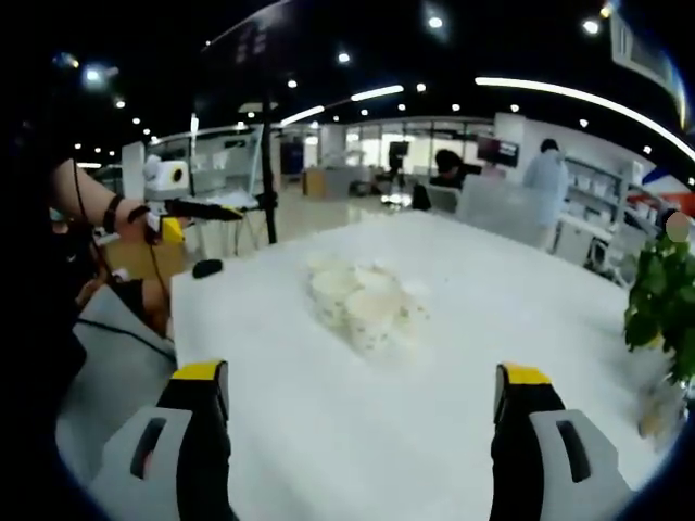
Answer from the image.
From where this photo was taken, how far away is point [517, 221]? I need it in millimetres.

It's 870 mm away.

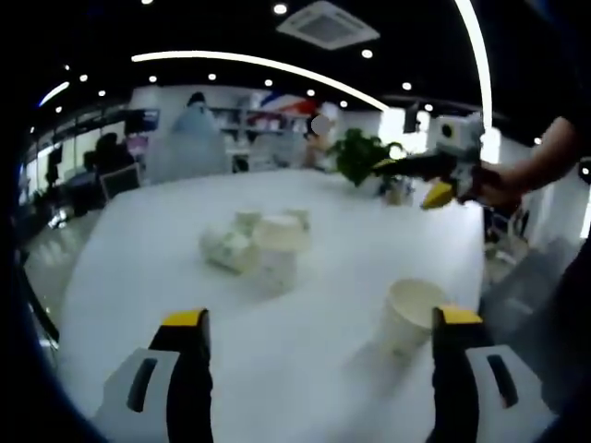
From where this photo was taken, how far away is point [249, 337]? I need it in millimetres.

It's 198 mm away.

